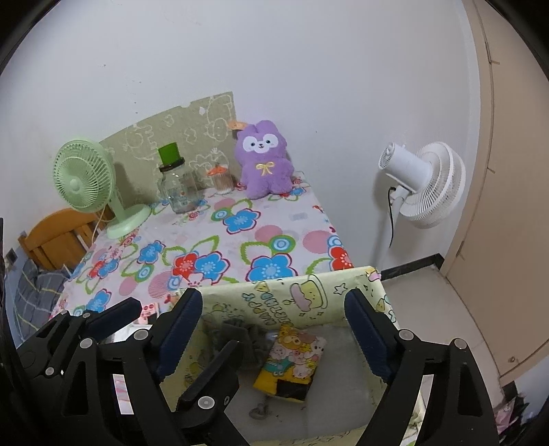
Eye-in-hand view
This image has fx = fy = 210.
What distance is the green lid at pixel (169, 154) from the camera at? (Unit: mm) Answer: 448
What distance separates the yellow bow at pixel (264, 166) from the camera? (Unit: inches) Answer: 19.4
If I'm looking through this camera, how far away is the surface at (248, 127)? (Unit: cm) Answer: 52.8
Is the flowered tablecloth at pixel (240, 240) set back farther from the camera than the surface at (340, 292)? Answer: yes
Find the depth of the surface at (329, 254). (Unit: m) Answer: 0.335
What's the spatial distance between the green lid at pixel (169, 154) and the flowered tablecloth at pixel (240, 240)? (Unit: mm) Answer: 288
